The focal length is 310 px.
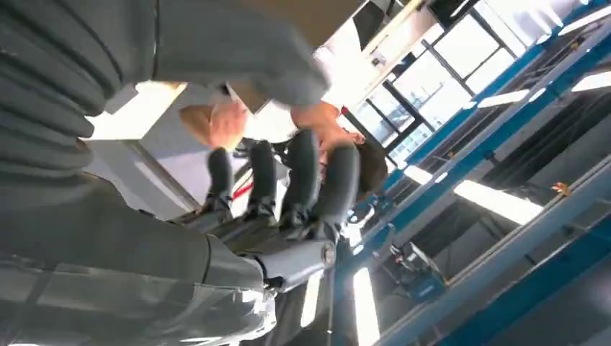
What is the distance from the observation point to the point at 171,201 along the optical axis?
1619 millimetres

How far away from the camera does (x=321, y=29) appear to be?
41.2 centimetres
